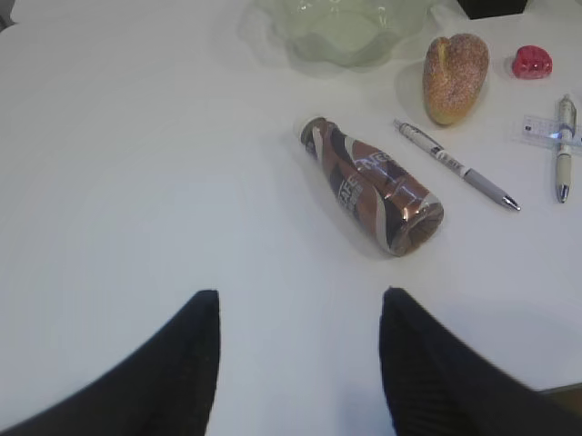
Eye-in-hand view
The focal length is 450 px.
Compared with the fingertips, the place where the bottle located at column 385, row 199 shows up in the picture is higher.
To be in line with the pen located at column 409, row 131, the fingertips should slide 114 millimetres to the right.
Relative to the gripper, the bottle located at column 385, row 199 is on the right.
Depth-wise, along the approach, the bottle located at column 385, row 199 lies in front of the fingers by 222 millimetres.
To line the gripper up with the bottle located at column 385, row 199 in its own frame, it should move 69 millimetres to the right and 48 millimetres down.
